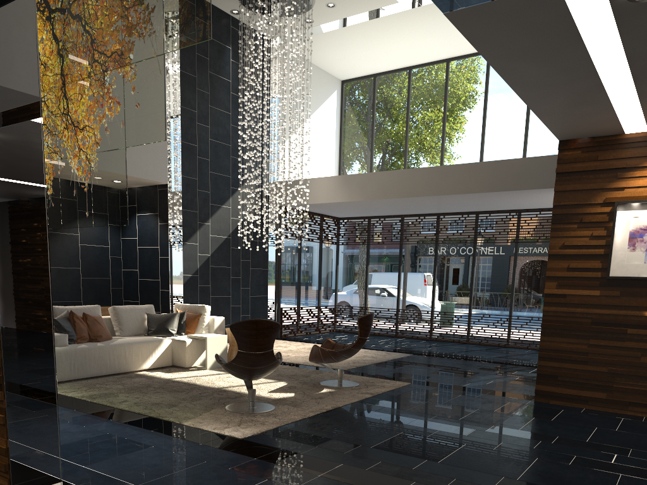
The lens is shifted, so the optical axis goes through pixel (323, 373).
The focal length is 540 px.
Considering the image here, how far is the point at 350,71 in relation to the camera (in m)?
12.2

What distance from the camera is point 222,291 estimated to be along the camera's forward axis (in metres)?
10.4

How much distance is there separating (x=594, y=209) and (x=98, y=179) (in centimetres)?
476

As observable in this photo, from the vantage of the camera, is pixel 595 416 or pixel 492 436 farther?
pixel 595 416

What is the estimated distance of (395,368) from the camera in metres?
8.24

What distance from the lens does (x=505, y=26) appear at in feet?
10.6

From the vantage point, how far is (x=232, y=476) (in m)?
3.57

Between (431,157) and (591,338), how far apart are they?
752cm

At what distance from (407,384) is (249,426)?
2810 millimetres

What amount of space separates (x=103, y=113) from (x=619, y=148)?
4799mm

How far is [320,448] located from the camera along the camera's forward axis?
4.23 meters

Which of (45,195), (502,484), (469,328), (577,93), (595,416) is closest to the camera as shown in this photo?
(45,195)

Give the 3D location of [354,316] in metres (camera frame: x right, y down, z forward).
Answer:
(0.76, -1.42, 13.48)

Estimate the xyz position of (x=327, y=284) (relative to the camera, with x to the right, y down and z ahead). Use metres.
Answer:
(0.10, -2.18, 13.37)

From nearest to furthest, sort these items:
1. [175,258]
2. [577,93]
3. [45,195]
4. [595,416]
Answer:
[45,195] < [577,93] < [595,416] < [175,258]

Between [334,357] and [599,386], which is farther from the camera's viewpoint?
[334,357]

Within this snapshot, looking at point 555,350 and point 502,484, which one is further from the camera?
point 555,350

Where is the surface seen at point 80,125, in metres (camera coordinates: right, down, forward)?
(-1.95, -1.98, 4.37)

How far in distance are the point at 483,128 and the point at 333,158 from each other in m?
3.53

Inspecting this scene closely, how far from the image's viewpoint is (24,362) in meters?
3.16

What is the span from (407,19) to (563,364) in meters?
7.40

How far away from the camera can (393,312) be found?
1286cm

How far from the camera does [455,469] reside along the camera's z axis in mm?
3831
